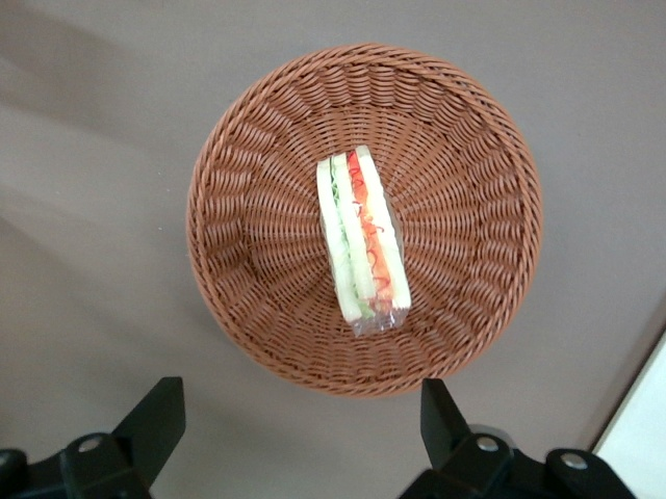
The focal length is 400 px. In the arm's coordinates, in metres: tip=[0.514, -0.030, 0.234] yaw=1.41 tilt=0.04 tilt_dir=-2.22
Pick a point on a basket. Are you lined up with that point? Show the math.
Basket: pixel (452, 156)
Going straight down, the gripper lands at: (329, 276)
Error right in the picture: about 0.110 m
Error up in the picture: about 0.109 m
Picture right, in the arm's axes = (cos(yaw), sin(yaw)) = (cos(1.41), sin(1.41)) = (0.160, 0.987)
Picture up, in the arm's axes = (-sin(yaw), cos(yaw)) = (-0.987, 0.160)
Move = error right * picture right + error up * picture up = 0.110 * (0.160, 0.987) + 0.109 * (-0.987, 0.160) = (-0.090, 0.126) m
Goal = tip + move = (0.514, -0.030) + (-0.090, 0.126) = (0.424, 0.096) m
Distance to move = sqrt((-0.090)^2 + 0.126^2) = 0.155 m
Lined up (within 0.02 m)? 0.155 >= 0.02, so no
